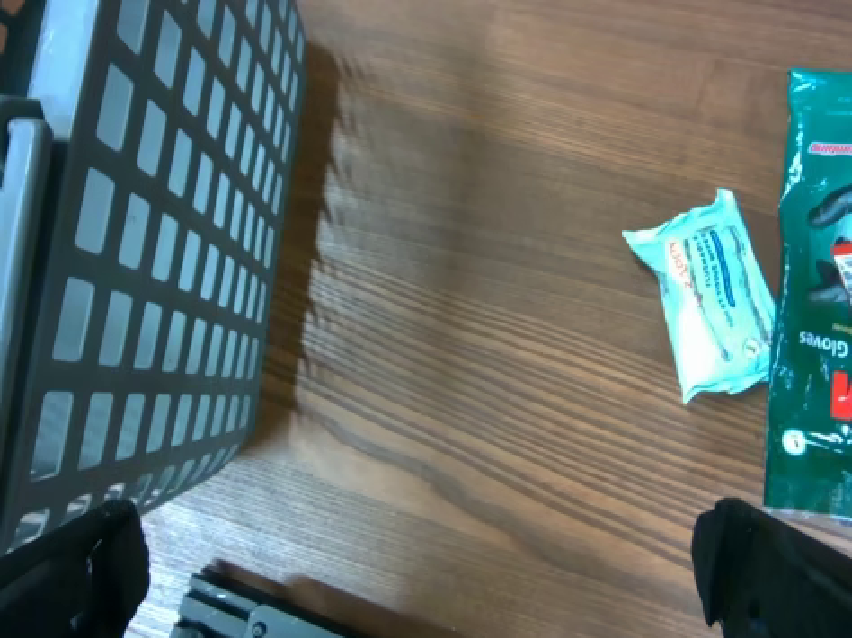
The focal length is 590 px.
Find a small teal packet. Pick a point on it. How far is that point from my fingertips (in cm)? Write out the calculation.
Where the fingertips would meet: at (423, 531), depth ≈ 9.5 cm
Small teal packet: at (698, 254), depth ≈ 36.2 cm
Forward = object depth - fingertip depth = 36.2 - 9.5 = 26.7 cm
Right of the fingertips ≈ 16.9 cm
Down from the fingertips ≈ -7.8 cm
Total distance = √(forward² + right² + down²) = √(26.7² + 16.9² + (-7.8)²) = 32.5 cm
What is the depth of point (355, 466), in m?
0.405
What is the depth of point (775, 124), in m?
0.407
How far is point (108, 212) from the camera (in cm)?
19.4
